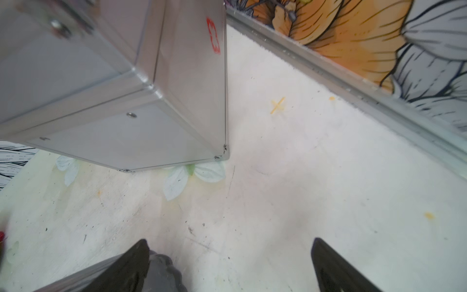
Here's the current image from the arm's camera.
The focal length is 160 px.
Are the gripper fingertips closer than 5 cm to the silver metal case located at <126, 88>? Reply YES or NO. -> NO
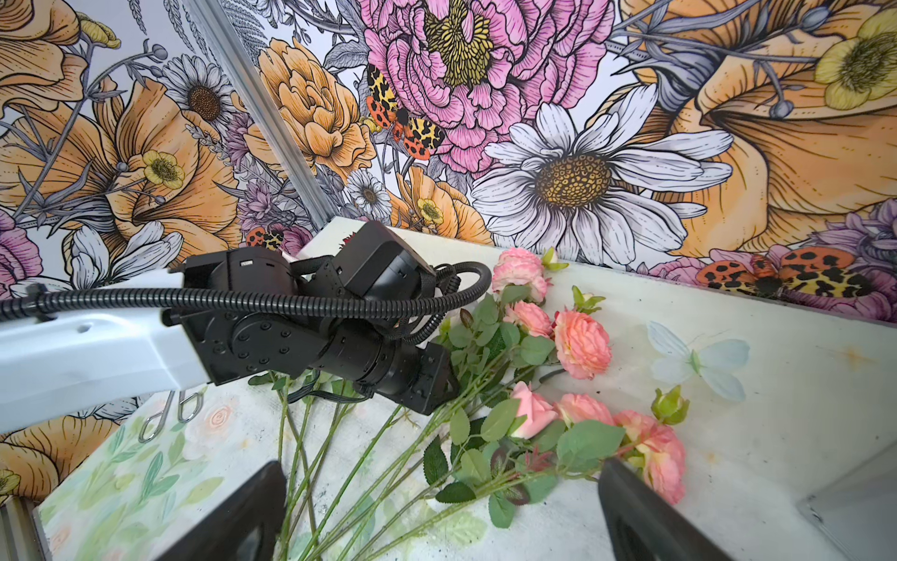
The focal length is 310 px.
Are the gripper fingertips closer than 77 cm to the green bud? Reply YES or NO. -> YES
